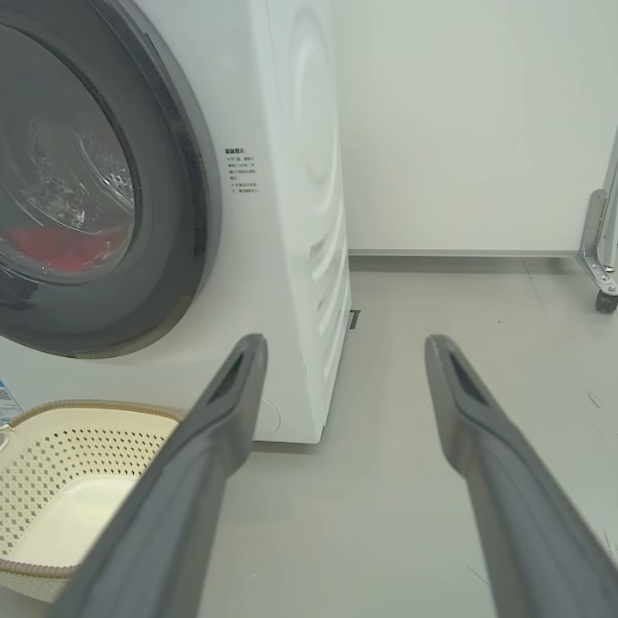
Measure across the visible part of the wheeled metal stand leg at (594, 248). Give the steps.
Actual size ≈ 24.0 cm
Endpoints: (588, 205), (605, 312)
Size in pixels = √((605 - 588)² + (312 - 205)²) = 108 px
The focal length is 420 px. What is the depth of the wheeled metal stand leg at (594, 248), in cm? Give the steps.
Distance = focal length × actual size / size in pixels = 420 × 24.0 / 108 = 93.3 cm
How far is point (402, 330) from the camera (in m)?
0.88
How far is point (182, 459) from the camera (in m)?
0.07
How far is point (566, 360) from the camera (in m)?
0.77
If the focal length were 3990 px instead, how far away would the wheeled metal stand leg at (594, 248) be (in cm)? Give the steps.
Distance = focal length × actual size / size in pixels = 3990 × 24.0 / 108 = 886.7 cm
